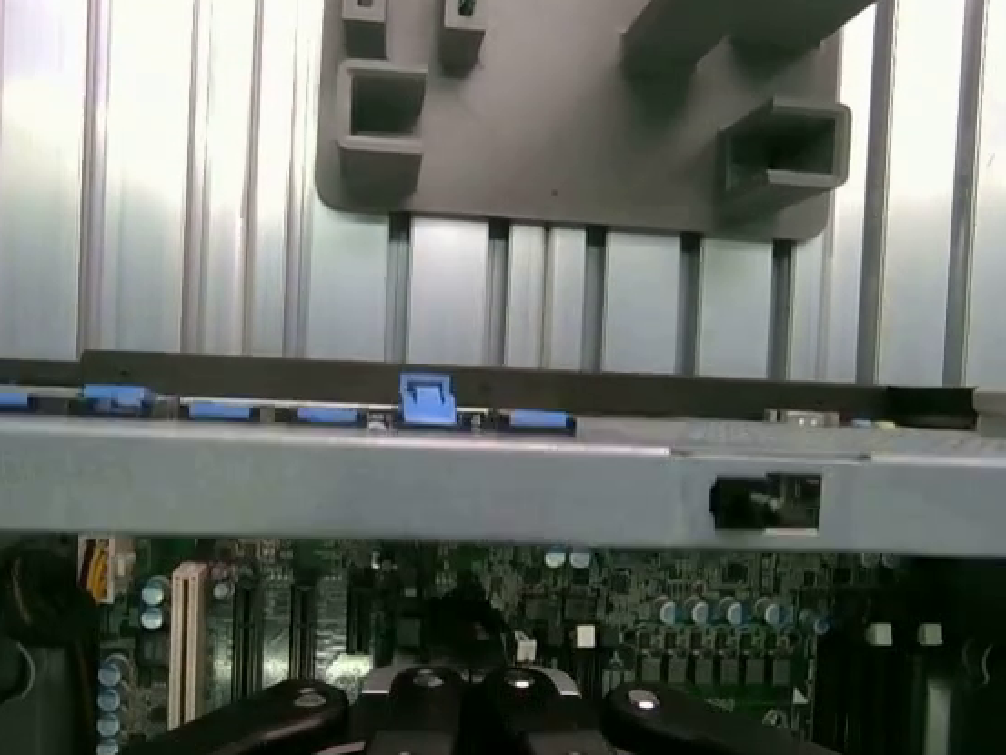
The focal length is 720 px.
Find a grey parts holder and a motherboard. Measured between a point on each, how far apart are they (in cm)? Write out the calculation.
Grey parts holder: pixel (586, 91), depth ≈ 28.2 cm
Motherboard: pixel (211, 621), depth ≈ 26.1 cm
Offset across the image ≈ 24.8 cm
Depth offset = 28.2 − 26.1 = 2.1 cm
Straight-line distance = √(offset across the image² + depth offset²) = √(24.8² + 2.1²) = 24.9 cm
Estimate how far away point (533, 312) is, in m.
0.289
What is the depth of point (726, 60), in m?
0.286
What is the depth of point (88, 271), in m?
0.274
